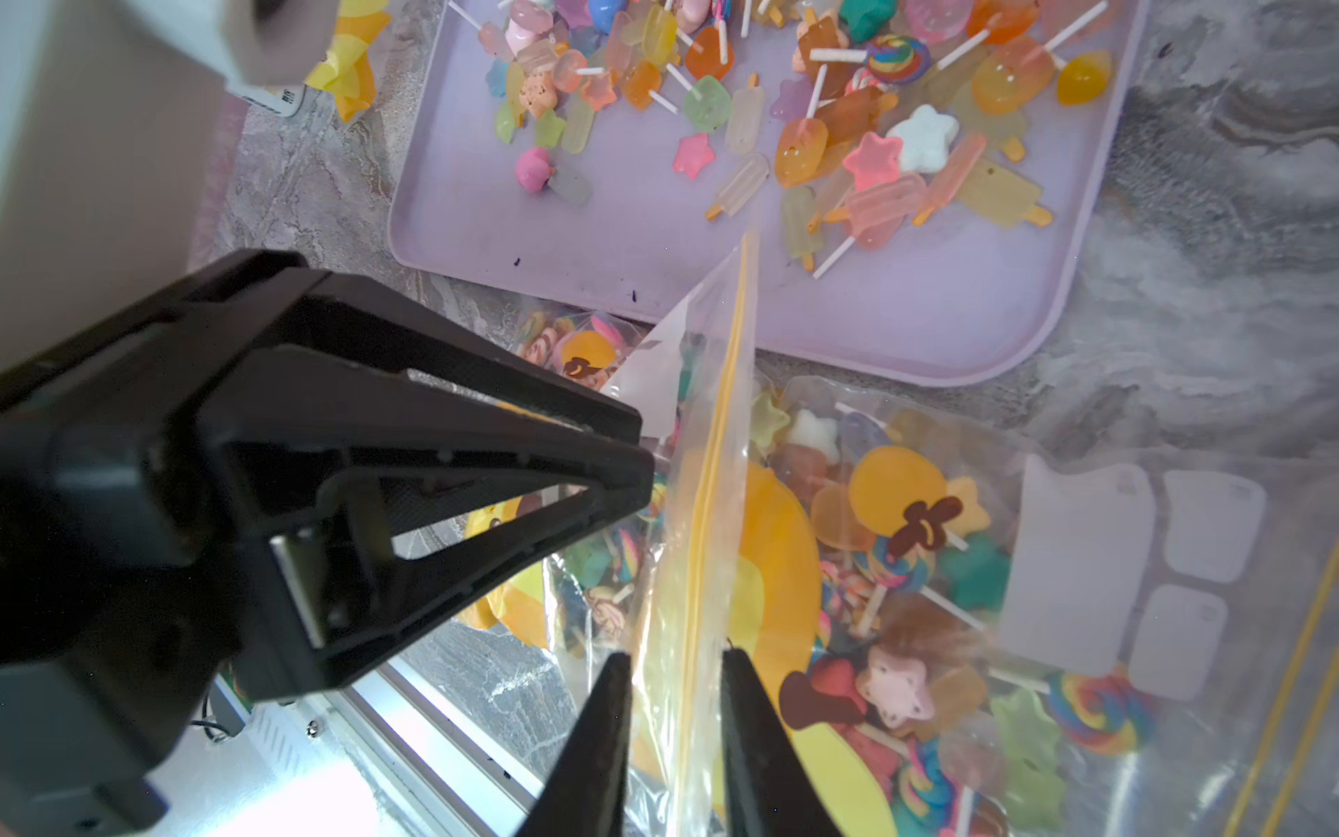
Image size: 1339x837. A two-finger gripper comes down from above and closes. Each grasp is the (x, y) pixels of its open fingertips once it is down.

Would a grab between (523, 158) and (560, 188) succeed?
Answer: Yes

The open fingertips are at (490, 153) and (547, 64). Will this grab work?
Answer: No

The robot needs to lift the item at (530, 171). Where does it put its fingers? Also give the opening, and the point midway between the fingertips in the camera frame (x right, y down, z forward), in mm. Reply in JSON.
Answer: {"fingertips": [[508, 156], [575, 195]], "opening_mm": 64, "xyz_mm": [-75, -129, 275]}

